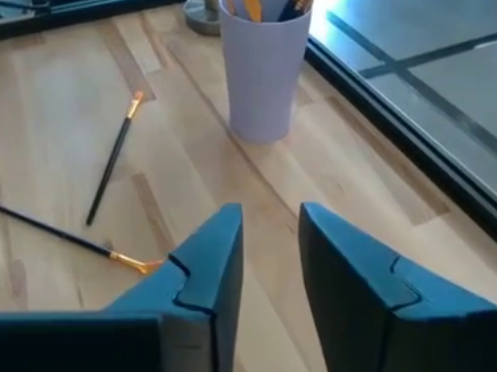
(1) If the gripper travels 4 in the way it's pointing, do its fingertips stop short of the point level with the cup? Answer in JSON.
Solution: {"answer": true}
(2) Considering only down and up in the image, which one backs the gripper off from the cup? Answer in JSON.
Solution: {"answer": "down"}
